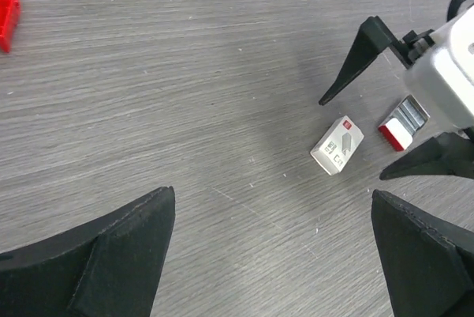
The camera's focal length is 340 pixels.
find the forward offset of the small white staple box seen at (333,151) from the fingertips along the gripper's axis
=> 13 centimetres
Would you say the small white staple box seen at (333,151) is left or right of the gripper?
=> right
